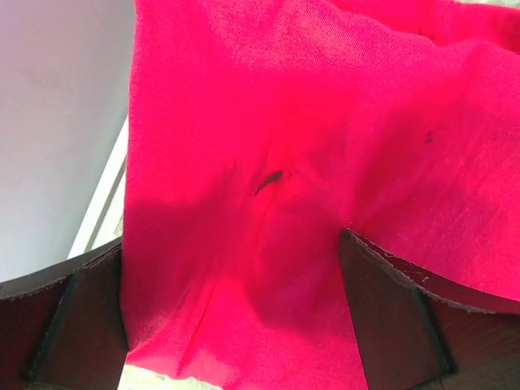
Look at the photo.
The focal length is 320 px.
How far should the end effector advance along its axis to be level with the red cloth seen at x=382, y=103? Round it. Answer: 3 cm.
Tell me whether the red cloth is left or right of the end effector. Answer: Right.
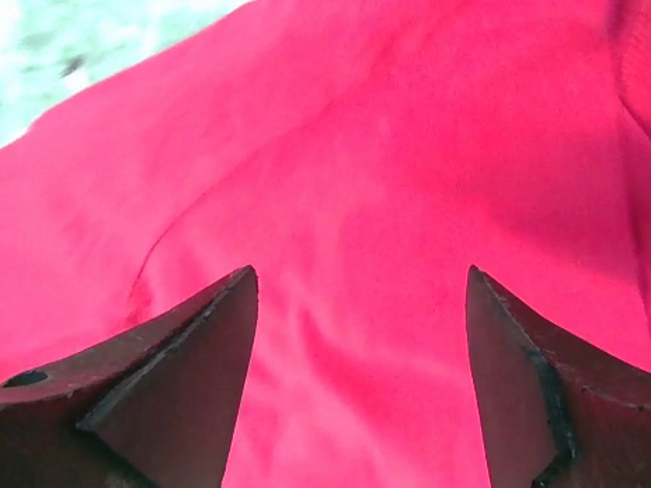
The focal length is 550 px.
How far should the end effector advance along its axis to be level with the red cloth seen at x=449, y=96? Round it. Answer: 7 cm.
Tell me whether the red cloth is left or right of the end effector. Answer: Right.
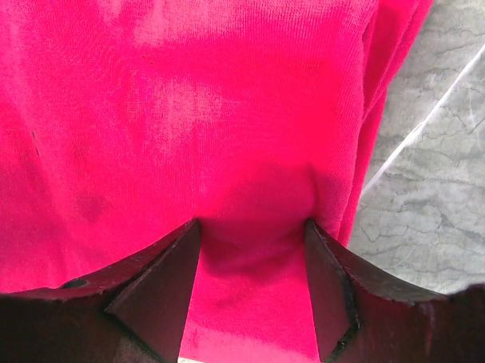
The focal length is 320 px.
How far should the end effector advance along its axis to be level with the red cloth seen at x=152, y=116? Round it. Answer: 3 cm.
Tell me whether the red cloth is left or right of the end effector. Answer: Left.
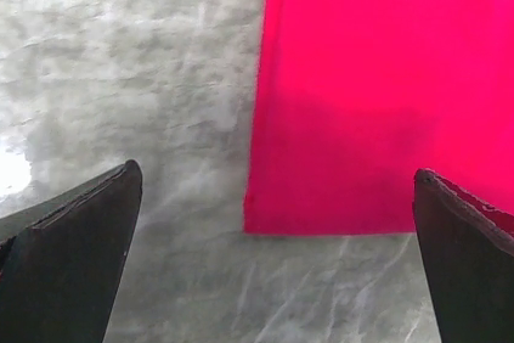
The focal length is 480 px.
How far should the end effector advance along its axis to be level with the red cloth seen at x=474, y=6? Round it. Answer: 8 cm.
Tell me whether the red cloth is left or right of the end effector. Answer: Right.
